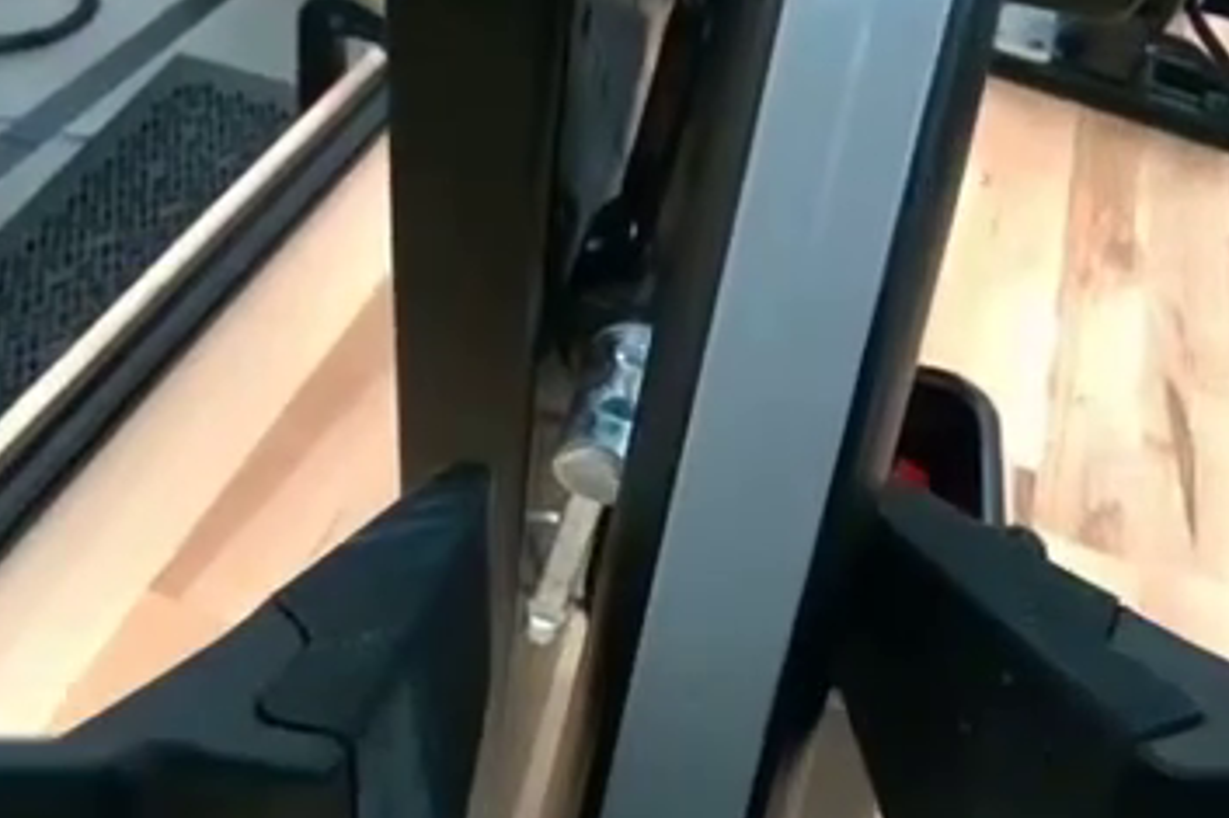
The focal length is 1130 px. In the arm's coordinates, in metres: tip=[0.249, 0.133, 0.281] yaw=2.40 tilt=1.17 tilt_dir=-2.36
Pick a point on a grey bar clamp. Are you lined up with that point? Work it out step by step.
Grey bar clamp: at (795, 276)
Where the gripper would land if lowered straight down: (680, 514)
Offset right in the picture ~ 0.000 m
Offset up in the picture ~ -0.009 m, ignoring height (the point only appears above the landing spot because of the viewpoint)
Picture right, in the arm's axes = (cos(yaw), sin(yaw)) = (cos(2.40), sin(2.40)) = (-0.737, 0.675)
Picture up, in the arm's axes = (-sin(yaw), cos(yaw)) = (-0.675, -0.737)
Move = offset right * picture right + offset up * picture up = 0.000 * (-0.737, 0.675) + (-0.009) * (-0.675, -0.737) = (0.006, 0.007) m
New position = tip + move = (0.249, 0.133) + (0.006, 0.007) = (0.255, 0.140) m
Length of the move = sqrt(0.006**2 + 0.007**2) = 0.009 m
Lined up (within 0.02 m)? 0.009 < 0.02, so yes
